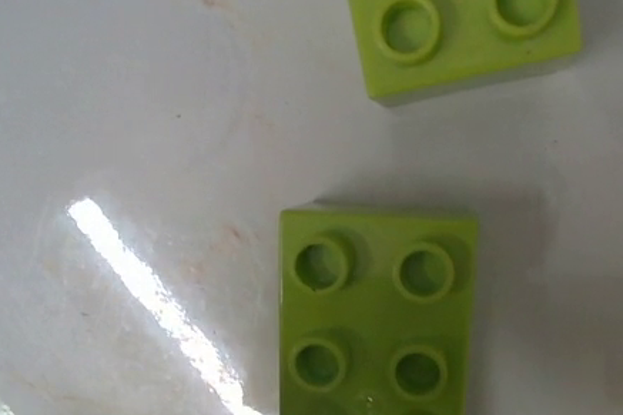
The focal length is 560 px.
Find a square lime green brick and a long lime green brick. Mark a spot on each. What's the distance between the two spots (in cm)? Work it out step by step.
Square lime green brick: pixel (462, 9), depth ≈ 8.0 cm
Long lime green brick: pixel (378, 392), depth ≈ 9.4 cm
Difference in the image plane ≈ 5.9 cm
Depth difference = 9.4 - 8.0 = 1.4 cm
Distance = sqrt(difference in the image plane^2 + depth difference^2) = sqrt(5.9^2 + 1.4^2) = 6.1 cm
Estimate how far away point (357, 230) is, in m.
0.088
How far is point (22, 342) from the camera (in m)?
0.121
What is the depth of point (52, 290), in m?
0.117
